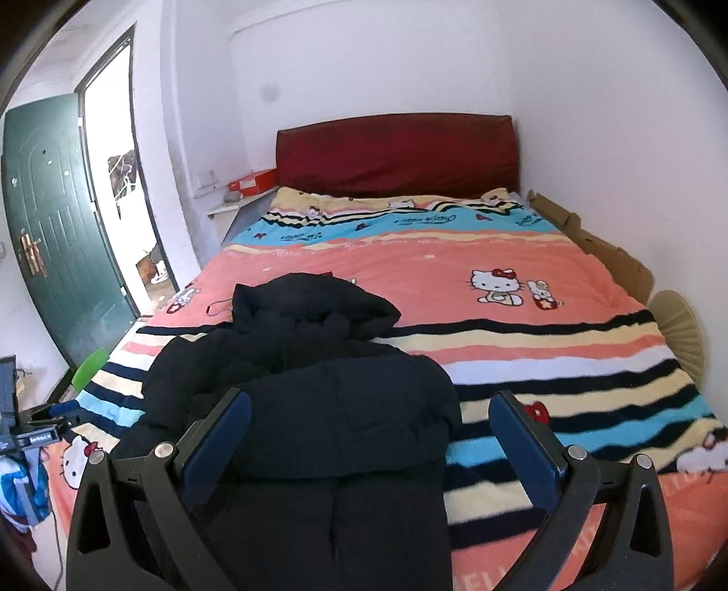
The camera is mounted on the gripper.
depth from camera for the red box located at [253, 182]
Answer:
From where the picture was taken, the red box located at [253, 182] is about 143.7cm away.
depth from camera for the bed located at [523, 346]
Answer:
From where the picture was taken, the bed located at [523, 346] is about 48.7cm away.
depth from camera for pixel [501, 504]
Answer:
From where the picture was taken, pixel [501, 504] is about 23.2cm away.
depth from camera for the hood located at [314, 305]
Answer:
From where the picture was taken, the hood located at [314, 305] is about 58.6cm away.
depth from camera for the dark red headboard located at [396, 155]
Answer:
From where the picture was taken, the dark red headboard located at [396, 155] is about 142.0cm away.
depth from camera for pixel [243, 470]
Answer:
From where the picture was taken, pixel [243, 470] is about 27.0cm away.
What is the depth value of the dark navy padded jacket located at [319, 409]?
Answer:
The dark navy padded jacket located at [319, 409] is at a depth of 32.4cm.
